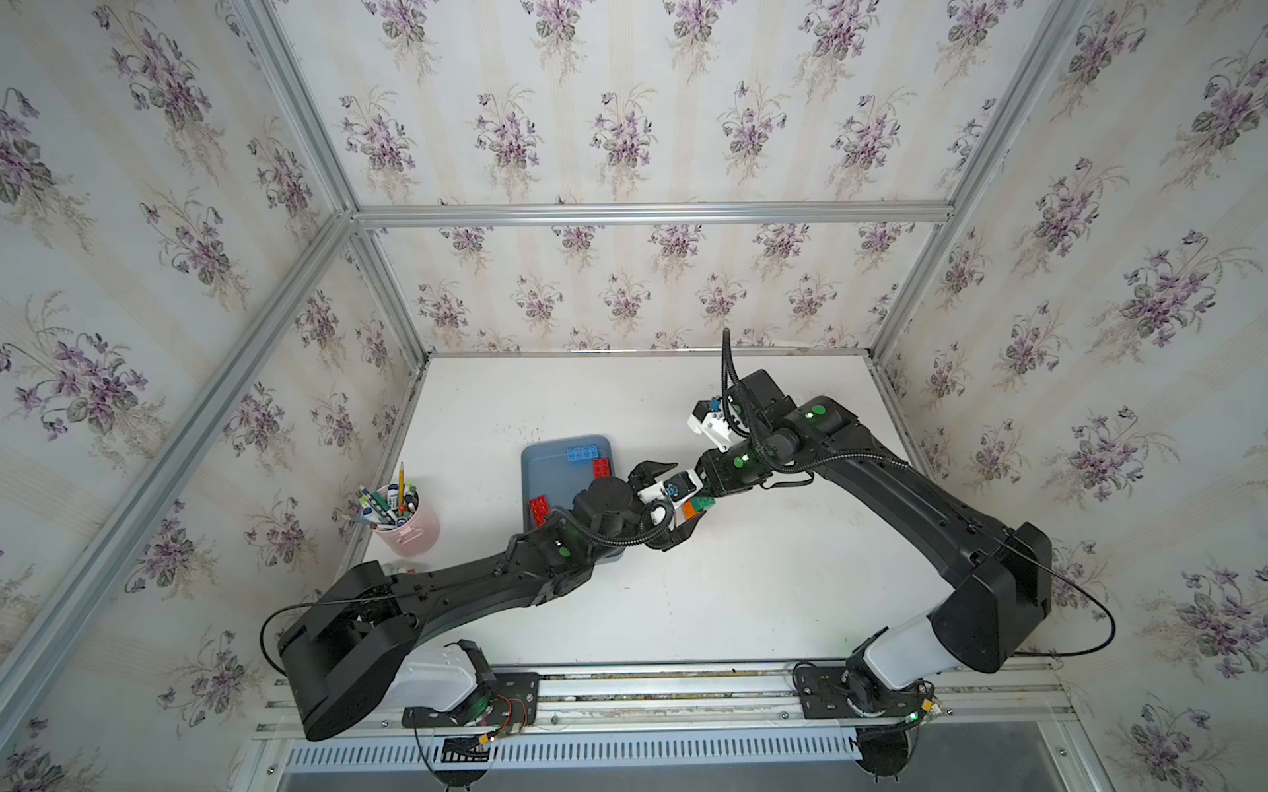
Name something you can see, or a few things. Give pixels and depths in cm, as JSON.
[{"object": "aluminium rail frame front", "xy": [1034, 690], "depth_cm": 77.5}, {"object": "white slotted cable duct", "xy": [450, 751], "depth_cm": 72.8}]
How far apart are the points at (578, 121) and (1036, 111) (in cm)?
77.8
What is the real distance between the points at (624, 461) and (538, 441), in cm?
20.1
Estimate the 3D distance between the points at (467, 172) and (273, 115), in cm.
30.0
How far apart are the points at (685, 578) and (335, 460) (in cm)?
71.8
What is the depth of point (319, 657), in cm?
42.9
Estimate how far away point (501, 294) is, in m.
1.154
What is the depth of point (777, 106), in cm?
86.1
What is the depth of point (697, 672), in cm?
78.3
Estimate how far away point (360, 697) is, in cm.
42.1
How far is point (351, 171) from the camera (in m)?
0.913
